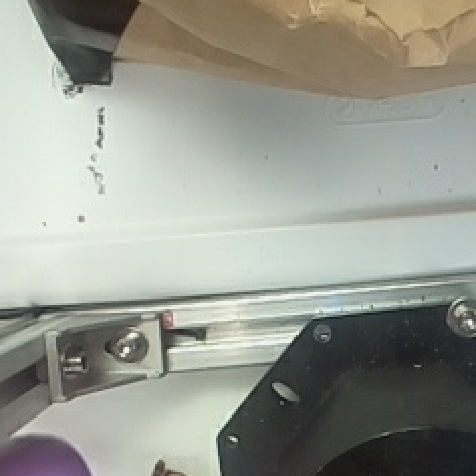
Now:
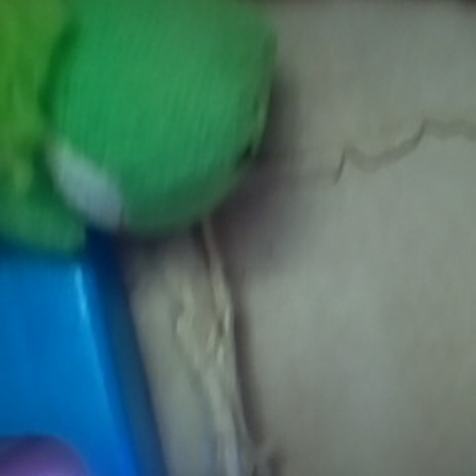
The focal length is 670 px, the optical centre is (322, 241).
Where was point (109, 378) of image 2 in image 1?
out of view
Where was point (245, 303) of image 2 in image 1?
out of view
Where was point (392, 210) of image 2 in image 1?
out of view
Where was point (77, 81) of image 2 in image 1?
out of view
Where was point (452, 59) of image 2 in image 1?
out of view
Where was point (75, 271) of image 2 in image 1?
out of view
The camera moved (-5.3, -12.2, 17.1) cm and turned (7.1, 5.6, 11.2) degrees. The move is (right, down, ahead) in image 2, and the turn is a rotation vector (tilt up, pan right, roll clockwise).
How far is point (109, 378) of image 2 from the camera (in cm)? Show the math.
Same point in image 1: out of view, so can't triangulate
Depth ≈ 9.6 cm
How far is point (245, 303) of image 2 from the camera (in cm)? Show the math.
Same point in image 1: out of view, so can't triangulate
Depth ≈ 11.9 cm
